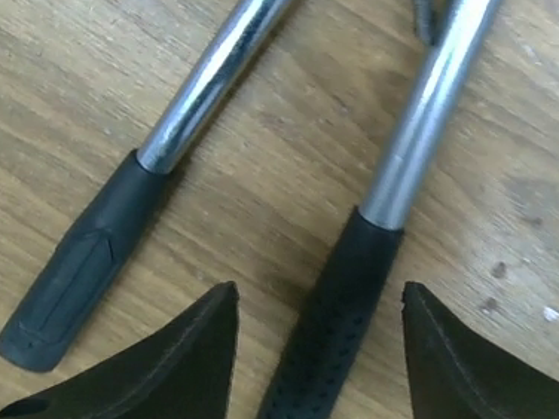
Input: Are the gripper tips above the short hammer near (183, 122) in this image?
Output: no
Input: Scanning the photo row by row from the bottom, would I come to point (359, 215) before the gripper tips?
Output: no
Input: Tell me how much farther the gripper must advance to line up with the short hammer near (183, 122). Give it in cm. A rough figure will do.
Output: 3 cm
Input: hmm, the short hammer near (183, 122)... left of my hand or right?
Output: left
